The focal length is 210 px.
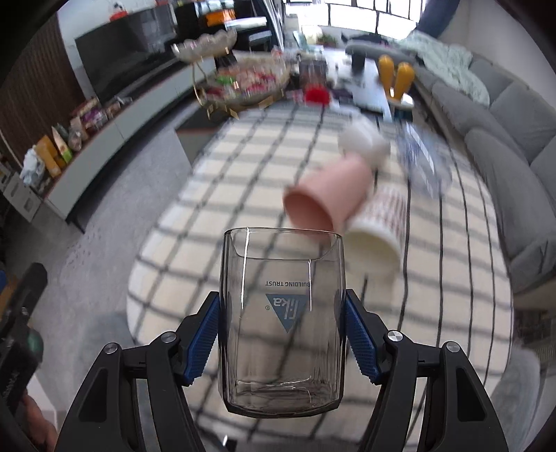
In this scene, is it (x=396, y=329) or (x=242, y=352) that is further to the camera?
(x=396, y=329)

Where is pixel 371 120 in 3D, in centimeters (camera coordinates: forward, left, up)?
(38.4, -19.8, 25.9)

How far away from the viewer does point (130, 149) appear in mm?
1194

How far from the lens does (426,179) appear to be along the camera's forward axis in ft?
0.840

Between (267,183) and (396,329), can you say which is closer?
(396,329)

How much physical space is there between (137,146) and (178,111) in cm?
51.4

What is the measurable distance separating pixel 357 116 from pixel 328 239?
421 millimetres

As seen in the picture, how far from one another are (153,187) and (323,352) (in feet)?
4.087

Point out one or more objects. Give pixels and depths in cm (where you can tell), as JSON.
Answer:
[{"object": "grey sofa", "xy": [504, 114]}, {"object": "clear glass cup", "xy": [282, 313]}, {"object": "clear printed tumbler", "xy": [424, 163]}, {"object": "white printed cup", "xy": [379, 236], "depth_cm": 18.0}, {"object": "pink cup", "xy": [327, 201], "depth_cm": 19.9}, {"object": "checked tablecloth", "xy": [215, 194], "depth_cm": 30.0}]

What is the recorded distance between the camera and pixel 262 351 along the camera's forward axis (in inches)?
3.30

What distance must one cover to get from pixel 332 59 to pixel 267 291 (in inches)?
58.82

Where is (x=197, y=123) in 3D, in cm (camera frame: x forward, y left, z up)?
(58.3, 26.9, 37.2)

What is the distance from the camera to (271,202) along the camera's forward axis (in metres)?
0.287

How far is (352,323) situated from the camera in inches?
3.57

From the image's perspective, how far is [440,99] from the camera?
88.5cm

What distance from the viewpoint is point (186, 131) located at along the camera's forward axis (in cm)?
57.4

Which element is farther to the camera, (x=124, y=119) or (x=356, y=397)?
(x=124, y=119)

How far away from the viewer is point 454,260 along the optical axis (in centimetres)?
22.7
